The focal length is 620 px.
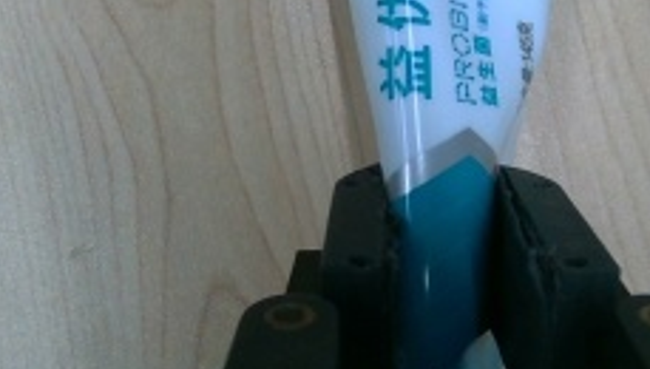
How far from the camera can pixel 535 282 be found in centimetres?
7.3

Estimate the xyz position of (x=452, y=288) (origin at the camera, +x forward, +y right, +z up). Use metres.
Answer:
(0.086, 0.018, -0.015)

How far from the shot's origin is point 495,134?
0.089 m

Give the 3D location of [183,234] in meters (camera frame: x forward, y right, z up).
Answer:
(0.120, -0.026, -0.009)

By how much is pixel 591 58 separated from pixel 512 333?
0.198 ft

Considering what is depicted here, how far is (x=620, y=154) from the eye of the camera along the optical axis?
11.3 centimetres

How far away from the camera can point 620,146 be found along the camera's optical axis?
113mm

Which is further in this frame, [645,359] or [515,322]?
[515,322]

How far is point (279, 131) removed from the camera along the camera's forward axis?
11.8 centimetres

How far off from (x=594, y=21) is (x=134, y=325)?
0.105 metres

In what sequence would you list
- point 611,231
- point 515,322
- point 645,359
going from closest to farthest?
point 645,359 → point 515,322 → point 611,231

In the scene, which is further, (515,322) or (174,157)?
(174,157)

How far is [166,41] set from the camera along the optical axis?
0.119 m

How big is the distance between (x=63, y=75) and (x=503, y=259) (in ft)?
0.288

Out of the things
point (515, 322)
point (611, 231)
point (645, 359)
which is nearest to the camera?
point (645, 359)

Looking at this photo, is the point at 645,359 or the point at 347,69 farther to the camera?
the point at 347,69

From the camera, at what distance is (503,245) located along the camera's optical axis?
8.5cm

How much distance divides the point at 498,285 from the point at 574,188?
0.124ft

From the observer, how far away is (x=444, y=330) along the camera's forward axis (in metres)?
0.085

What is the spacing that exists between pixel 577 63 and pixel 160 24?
0.079m

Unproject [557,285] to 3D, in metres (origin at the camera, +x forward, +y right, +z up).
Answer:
(0.068, 0.027, -0.012)

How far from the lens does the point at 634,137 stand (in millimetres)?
113

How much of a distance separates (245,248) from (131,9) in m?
0.050
